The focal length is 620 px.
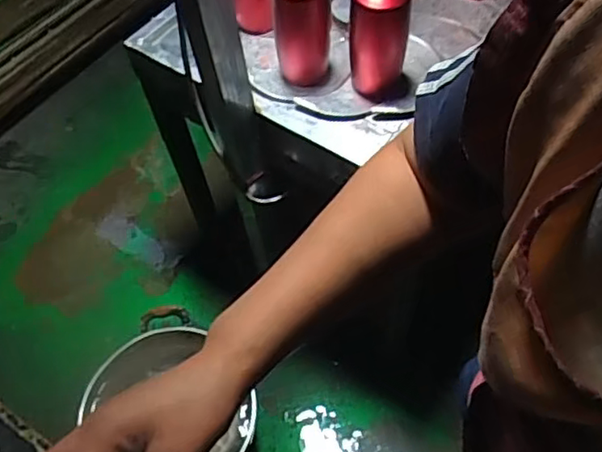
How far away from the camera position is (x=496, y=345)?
28.0cm

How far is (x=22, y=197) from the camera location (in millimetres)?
1734

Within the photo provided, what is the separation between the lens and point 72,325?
150.1cm

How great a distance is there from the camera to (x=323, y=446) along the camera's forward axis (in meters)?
1.781

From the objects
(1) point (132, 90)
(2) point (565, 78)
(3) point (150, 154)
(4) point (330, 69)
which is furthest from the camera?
(1) point (132, 90)

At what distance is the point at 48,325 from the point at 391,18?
110.3 centimetres

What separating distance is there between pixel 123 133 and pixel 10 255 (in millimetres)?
511

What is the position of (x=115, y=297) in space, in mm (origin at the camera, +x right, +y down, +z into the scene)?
(-454, 174, 1542)

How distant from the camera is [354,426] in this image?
129.5 cm

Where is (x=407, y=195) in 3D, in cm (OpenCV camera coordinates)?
(7.4, -2.1, 43.0)

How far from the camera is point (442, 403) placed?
131.6 centimetres

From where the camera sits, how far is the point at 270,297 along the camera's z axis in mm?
409

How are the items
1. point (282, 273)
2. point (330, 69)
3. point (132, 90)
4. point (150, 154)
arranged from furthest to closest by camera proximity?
point (132, 90), point (150, 154), point (330, 69), point (282, 273)

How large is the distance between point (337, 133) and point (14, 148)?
1.263 metres

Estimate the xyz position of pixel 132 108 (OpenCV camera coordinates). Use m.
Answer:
(-0.540, -0.375, 1.998)

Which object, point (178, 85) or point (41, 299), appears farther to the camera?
point (41, 299)

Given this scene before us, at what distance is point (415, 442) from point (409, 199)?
999 mm

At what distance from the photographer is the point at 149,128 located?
1961 mm

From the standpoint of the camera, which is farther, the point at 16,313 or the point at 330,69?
the point at 16,313

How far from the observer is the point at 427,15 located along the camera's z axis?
0.987 meters

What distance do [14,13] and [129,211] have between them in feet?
2.068

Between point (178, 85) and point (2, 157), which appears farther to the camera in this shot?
point (2, 157)

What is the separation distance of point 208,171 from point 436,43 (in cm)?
80.6
